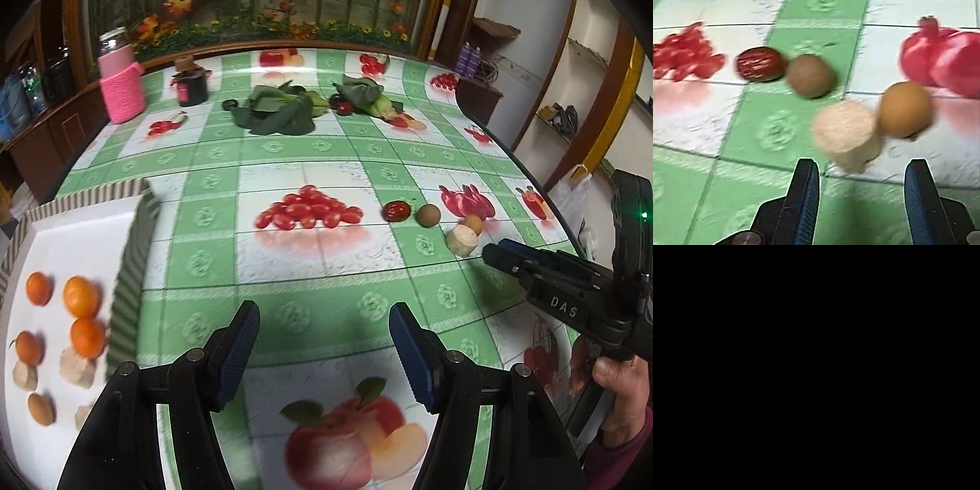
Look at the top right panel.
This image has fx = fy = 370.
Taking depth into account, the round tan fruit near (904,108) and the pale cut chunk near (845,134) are 2.7 cm apart.
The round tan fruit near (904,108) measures 2.6 cm across.
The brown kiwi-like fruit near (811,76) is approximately 2.6 cm in width.
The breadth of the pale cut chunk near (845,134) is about 3.1 cm.
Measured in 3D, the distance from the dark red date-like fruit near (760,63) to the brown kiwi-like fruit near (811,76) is 3.4 cm.
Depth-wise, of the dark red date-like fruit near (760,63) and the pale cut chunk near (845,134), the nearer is the pale cut chunk.
